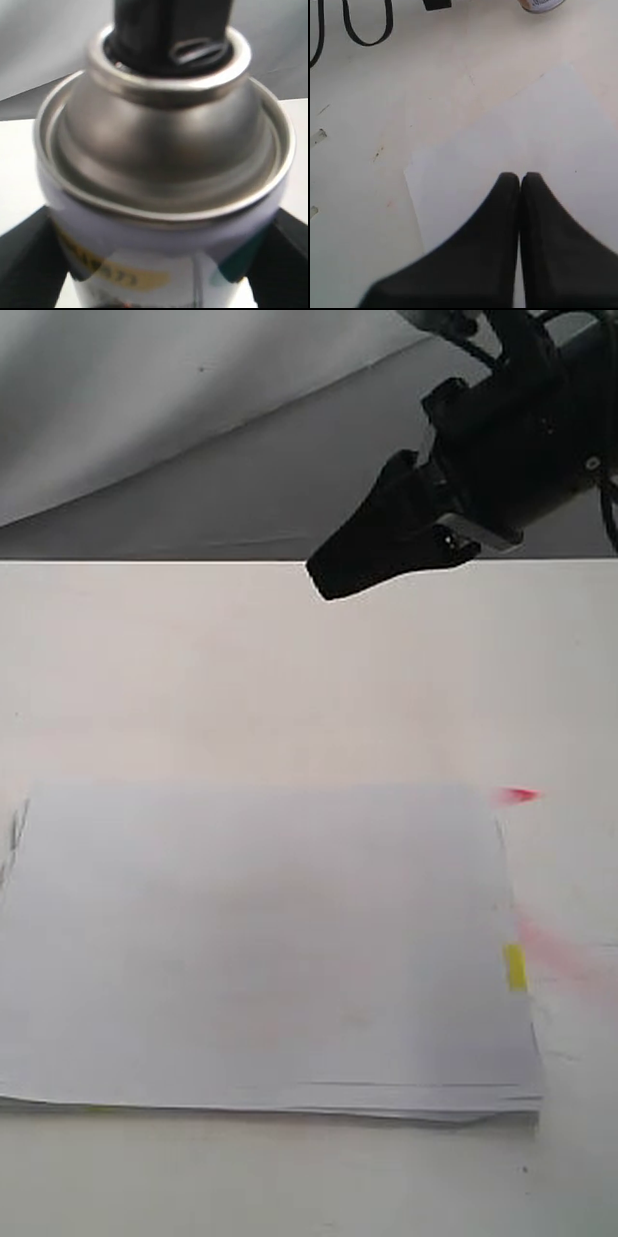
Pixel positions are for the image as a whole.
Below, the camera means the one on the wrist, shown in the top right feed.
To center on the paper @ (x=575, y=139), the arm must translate right.
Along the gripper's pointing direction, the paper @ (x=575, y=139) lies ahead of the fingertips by 23.1 cm.
